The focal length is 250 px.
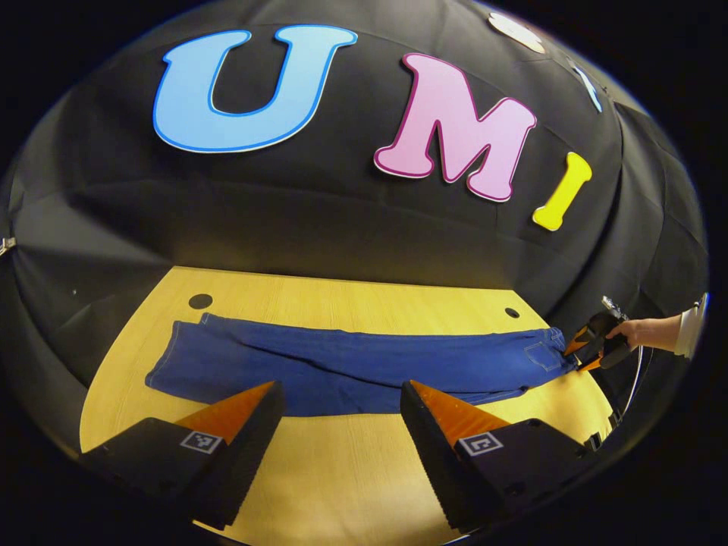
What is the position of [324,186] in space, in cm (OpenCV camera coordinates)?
(-6.5, -16.8, 39.0)

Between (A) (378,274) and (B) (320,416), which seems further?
(A) (378,274)

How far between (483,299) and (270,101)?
0.746 metres

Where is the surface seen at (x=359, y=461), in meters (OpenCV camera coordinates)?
(-0.002, 0.278, 0.228)

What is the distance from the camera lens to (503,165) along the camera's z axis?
1.331 feet

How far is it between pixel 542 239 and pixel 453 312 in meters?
0.404

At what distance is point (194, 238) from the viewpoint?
1.413 feet

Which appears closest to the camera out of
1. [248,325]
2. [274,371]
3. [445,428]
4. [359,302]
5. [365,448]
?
[445,428]

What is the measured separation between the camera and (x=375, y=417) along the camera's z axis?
301 millimetres

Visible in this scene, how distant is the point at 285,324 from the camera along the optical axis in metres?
0.445

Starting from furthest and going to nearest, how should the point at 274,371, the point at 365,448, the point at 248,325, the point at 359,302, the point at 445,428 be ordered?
the point at 359,302, the point at 248,325, the point at 274,371, the point at 365,448, the point at 445,428

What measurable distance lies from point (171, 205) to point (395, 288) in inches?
22.10

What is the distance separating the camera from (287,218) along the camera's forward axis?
432 mm

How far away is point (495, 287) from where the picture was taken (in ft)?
2.399

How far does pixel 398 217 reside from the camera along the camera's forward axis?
0.469 metres

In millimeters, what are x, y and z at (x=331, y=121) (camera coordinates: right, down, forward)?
(-45, -261, 304)

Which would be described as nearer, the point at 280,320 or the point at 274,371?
the point at 274,371

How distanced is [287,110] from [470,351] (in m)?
0.597

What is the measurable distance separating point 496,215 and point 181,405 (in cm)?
73.4

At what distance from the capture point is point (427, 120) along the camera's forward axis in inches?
12.77

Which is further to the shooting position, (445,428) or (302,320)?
(302,320)

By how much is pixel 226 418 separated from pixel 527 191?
67.5 centimetres

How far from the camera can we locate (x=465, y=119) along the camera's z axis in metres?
0.327
